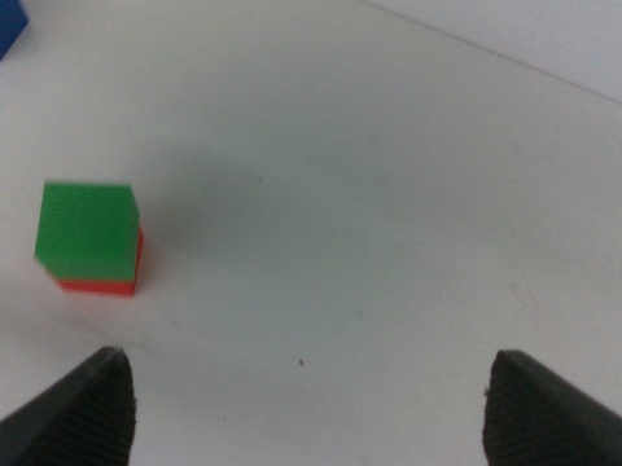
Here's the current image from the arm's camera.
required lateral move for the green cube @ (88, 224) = left
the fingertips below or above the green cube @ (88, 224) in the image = below
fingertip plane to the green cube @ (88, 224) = 0.23 metres
